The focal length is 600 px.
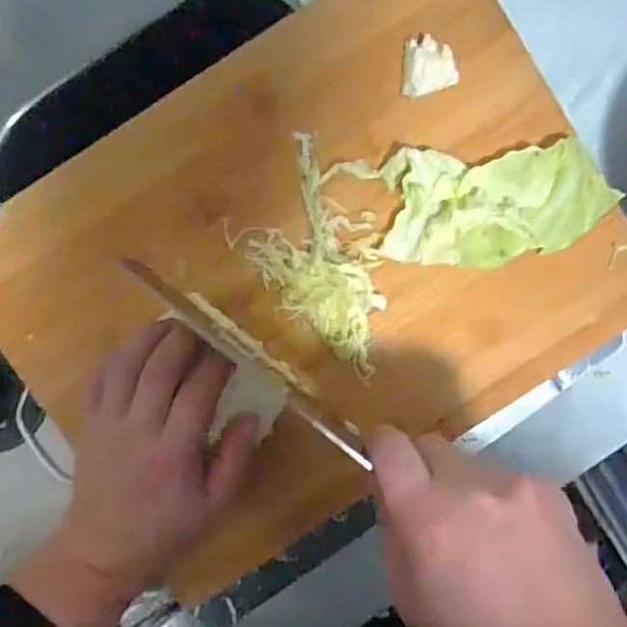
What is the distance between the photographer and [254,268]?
38.1cm

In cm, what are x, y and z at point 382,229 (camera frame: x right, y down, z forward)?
(4.4, -5.3, 37.9)

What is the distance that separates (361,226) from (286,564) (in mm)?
236

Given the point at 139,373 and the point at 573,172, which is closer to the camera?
the point at 139,373

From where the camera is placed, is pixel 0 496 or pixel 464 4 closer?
pixel 464 4

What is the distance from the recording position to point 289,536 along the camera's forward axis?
1.339ft

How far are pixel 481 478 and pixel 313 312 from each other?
14.7cm

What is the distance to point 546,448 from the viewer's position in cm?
42.4

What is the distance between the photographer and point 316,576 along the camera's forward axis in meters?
0.416

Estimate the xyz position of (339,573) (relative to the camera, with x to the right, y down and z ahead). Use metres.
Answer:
(0.018, 0.179, 0.414)

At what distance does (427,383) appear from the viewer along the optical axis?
1.284ft

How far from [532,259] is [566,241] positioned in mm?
23

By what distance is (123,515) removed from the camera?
1.049 feet

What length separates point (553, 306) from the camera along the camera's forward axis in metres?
0.391

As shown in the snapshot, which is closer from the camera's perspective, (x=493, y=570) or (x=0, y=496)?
(x=493, y=570)

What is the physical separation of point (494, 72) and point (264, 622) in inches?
15.54

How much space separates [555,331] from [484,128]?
0.453ft

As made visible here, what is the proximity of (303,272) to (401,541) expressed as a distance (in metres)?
0.173

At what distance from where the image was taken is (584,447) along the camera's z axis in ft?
1.404

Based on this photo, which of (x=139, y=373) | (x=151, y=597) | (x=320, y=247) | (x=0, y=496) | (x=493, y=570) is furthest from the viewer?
(x=0, y=496)

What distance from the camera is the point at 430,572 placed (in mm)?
244

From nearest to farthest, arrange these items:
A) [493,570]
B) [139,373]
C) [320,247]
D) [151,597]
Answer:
1. [493,570]
2. [139,373]
3. [320,247]
4. [151,597]

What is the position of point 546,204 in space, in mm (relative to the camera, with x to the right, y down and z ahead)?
(144, -68, 372)
